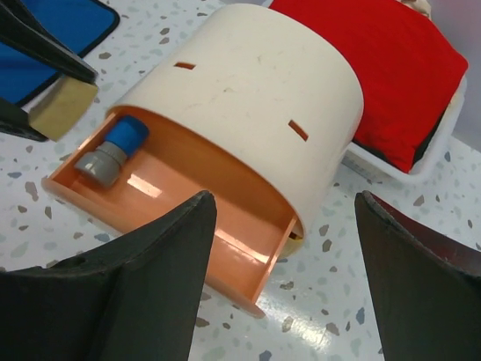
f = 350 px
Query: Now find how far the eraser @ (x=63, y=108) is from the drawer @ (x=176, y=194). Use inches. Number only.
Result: 6.7
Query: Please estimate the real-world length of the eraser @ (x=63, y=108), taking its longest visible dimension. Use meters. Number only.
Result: 0.029
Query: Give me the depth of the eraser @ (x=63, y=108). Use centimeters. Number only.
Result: 15.1
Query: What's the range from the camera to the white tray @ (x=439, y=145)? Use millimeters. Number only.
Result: 499
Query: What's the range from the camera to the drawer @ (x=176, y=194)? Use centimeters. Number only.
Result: 31.1
